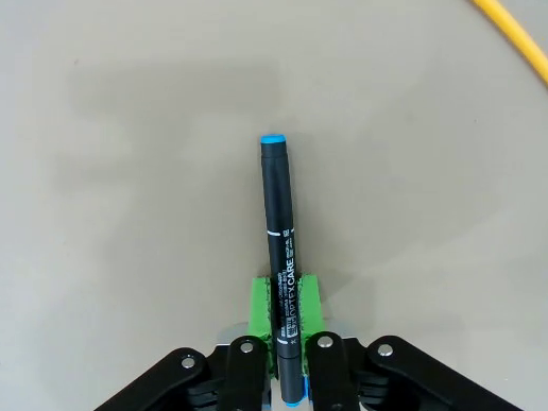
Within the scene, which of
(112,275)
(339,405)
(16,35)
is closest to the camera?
(339,405)

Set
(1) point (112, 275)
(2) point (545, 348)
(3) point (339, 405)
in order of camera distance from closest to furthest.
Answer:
(3) point (339, 405) < (1) point (112, 275) < (2) point (545, 348)

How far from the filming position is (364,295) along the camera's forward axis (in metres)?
0.17

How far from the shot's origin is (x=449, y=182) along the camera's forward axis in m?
0.15

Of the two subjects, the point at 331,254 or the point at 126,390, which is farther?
the point at 331,254

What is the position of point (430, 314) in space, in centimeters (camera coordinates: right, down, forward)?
(7.6, 5.3, 17.1)

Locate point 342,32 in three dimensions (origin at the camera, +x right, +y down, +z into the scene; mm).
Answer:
(25, -62, 128)

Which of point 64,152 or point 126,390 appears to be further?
point 64,152

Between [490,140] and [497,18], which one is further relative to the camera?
[490,140]

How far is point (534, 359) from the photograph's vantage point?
0.19 metres

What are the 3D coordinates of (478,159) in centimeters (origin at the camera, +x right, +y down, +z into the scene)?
(8.6, -1.9, 14.6)

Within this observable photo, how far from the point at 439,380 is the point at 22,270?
17.6 centimetres

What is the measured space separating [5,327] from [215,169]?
14.9 centimetres

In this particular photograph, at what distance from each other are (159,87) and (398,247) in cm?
11.6

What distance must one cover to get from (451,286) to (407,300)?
23 mm

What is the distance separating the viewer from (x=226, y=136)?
5.48 inches

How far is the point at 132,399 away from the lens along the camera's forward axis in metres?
0.09

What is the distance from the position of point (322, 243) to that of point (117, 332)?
0.10 metres

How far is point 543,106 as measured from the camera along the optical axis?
0.14 meters

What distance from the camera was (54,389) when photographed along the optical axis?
0.591 feet

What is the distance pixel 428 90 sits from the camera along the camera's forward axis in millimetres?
136

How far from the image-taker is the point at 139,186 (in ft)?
0.47

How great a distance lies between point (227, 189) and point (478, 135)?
0.345ft
